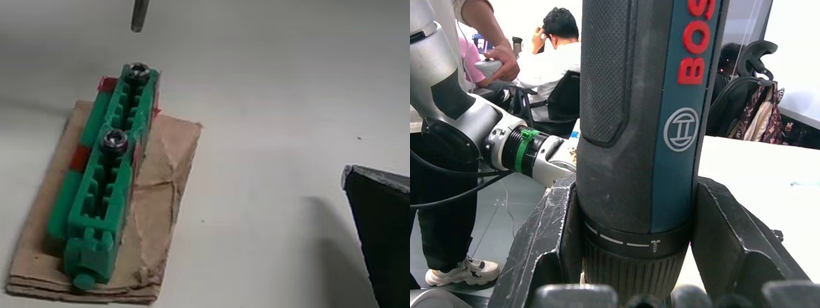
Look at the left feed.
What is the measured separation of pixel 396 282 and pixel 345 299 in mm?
18

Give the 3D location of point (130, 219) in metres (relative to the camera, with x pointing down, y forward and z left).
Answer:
(0.012, 0.102, 0.015)

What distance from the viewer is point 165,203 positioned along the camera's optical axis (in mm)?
105

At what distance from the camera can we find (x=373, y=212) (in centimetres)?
9.5

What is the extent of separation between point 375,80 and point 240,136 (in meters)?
0.046

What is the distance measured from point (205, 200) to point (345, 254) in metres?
0.030

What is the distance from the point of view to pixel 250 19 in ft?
0.547

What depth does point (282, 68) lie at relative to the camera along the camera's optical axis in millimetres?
150

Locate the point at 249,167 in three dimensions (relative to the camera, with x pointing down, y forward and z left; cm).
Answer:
(0.3, 12.5, -1.0)

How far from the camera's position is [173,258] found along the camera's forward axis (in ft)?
0.350

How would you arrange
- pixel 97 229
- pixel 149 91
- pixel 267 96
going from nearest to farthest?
pixel 97 229 → pixel 149 91 → pixel 267 96

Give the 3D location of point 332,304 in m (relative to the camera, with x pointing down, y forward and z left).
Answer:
(0.028, 0.102, -0.023)

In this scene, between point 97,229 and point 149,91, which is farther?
point 149,91

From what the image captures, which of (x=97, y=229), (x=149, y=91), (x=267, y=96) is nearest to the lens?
(x=97, y=229)

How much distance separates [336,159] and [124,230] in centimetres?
5.5

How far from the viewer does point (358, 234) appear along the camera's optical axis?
10.7 centimetres

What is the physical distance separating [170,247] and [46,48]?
0.072 meters

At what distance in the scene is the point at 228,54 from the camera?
6.00 inches

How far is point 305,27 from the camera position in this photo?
166 millimetres

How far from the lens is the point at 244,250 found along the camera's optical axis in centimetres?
10.9

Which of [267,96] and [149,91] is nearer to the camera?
[149,91]

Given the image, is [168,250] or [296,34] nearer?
[168,250]

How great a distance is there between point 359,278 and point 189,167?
4.0 centimetres
